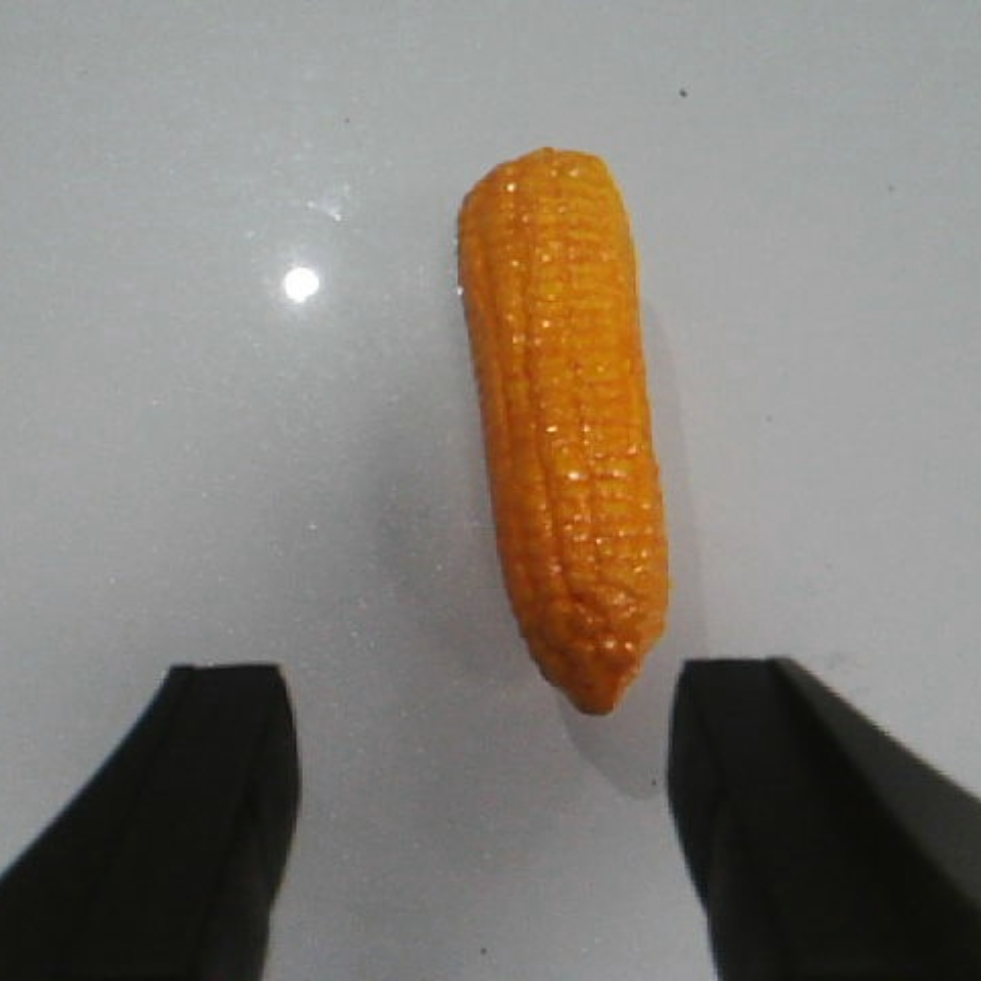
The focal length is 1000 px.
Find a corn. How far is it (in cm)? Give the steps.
Location: (567, 452)
Opposite edges: (534, 151), (596, 714)
Size in the image = √((596 − 534)² + (714 − 151)²) = 566 px
Real size ≈ 13.2 cm
Depth = focal length × real size / size in the image = 1000 × 13.2 / 566 = 23.3 cm
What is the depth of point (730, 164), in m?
0.285
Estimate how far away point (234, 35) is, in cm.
31.7
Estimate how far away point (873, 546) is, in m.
0.246
